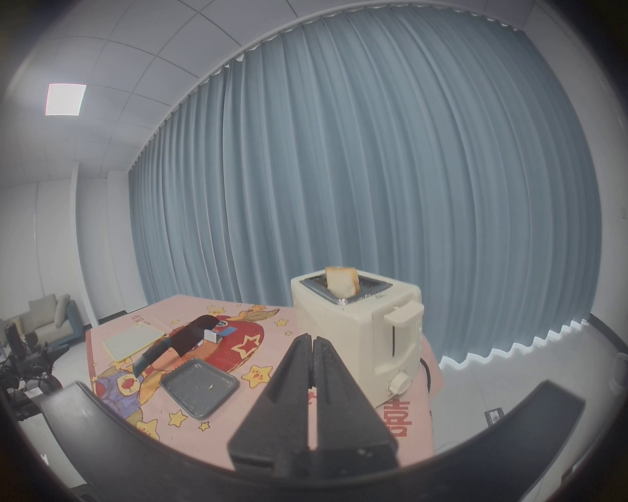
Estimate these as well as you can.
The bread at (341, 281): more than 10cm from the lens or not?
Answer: Yes.
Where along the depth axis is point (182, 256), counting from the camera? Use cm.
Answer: 159cm.
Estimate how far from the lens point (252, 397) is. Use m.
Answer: About 0.22m from the camera.
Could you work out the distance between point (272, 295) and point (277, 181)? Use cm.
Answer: My estimate is 81cm.
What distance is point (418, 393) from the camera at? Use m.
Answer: Point (418, 393) sits about 0.18m away.
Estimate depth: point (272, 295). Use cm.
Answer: The camera is 122cm from point (272, 295).
